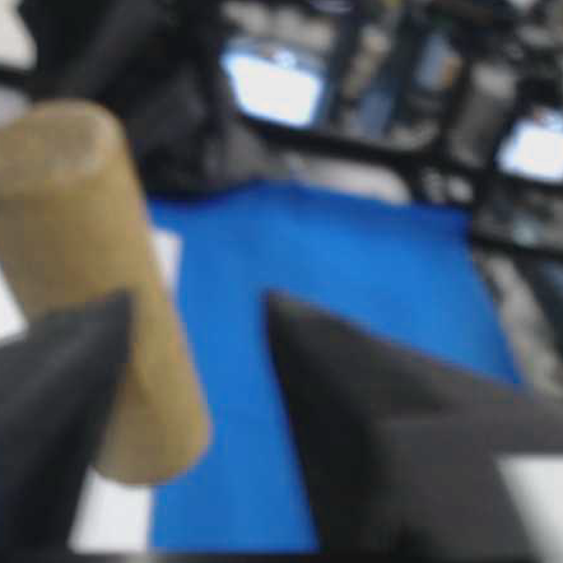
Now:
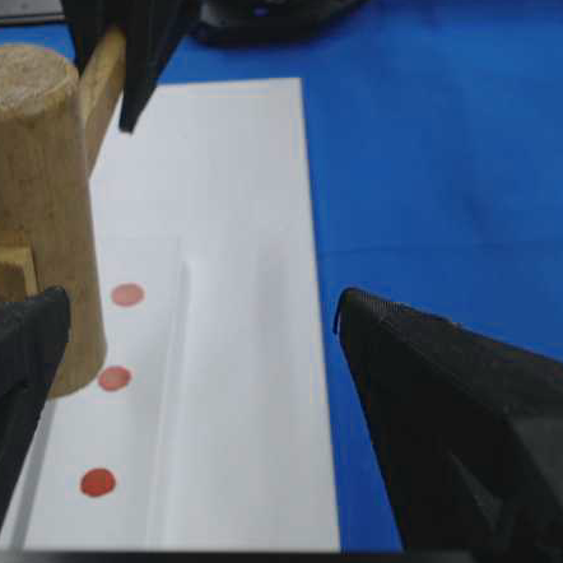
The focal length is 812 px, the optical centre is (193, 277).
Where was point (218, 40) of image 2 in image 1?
hidden
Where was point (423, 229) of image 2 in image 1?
[263, 401]
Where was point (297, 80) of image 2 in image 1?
[174, 238]
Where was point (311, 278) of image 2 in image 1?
hidden
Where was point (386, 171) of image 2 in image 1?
[239, 340]
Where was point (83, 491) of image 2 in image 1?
out of view
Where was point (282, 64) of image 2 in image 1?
[162, 220]
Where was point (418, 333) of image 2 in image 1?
on the gripper
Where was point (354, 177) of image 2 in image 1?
[209, 339]
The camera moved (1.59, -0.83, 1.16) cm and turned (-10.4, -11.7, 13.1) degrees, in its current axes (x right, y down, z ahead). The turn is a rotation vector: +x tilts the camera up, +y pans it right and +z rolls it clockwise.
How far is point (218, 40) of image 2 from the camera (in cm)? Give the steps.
In image 1: hidden, so can't triangulate
Depth ≈ 66.5 cm
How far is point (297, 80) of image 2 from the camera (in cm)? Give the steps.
In image 1: (174, 238)
Lens distortion: small
Corrected for the turn = (174, 238) rotated by (10.4, 11.7, -13.1) degrees = (316, 72)
Disparity in x = 316 - 297 = 19 px
Pixels from centre = 316 - 193 = 123 px
Depth = (focal length · move right - pixels from centre · move ahead) / disparity = (812 · 1.59 - 123 · 1.16) / 19 = (1291.08 - 142.68) / 19 = 1148.4 / 19 = 60.4 cm
